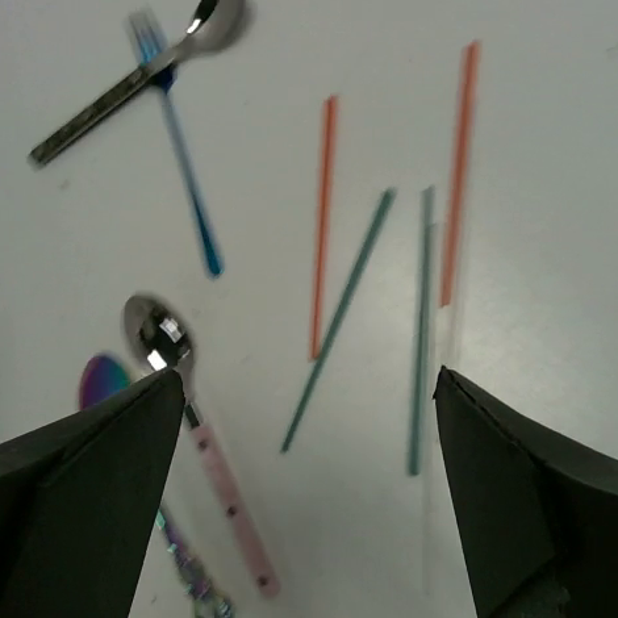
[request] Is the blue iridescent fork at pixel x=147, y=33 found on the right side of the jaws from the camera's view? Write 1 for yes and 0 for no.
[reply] 0
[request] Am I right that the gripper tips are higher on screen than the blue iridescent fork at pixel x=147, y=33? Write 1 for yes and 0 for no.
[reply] 0.
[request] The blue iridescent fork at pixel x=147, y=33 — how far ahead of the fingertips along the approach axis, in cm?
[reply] Looks like 34.9 cm.
